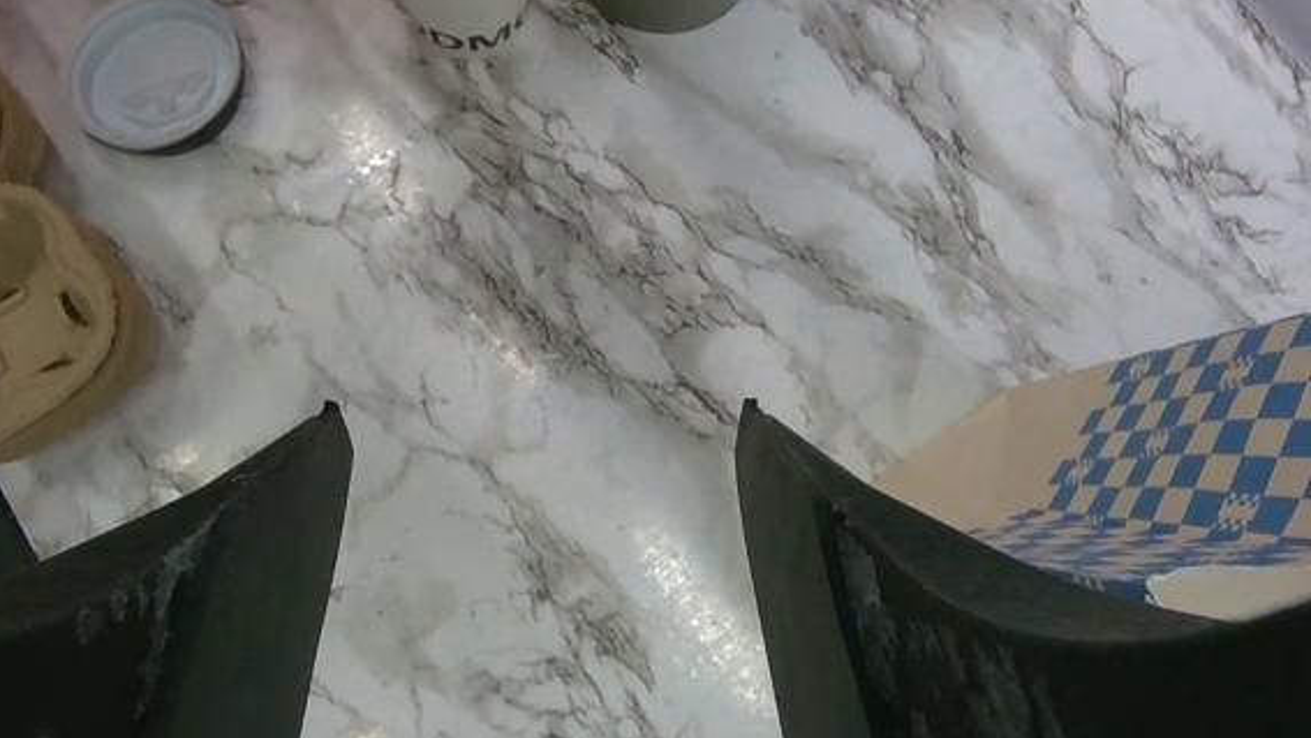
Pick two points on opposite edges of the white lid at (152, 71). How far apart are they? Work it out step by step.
True size ≈ 9.2 cm
Opposite edges: (68, 71), (241, 71)
Apparent size = 241 − 68 = 173 px
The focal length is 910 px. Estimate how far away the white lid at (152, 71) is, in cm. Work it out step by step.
Distance = focal length × true size / apparent size = 910 × 9.2 / 173 = 48.4 cm
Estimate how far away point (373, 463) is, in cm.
44.1
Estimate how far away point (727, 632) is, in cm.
42.9
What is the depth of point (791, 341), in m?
0.463
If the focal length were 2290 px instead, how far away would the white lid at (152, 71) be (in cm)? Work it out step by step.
Distance = focal length × true size / apparent size = 2290 × 9.2 / 173 = 121.8 cm
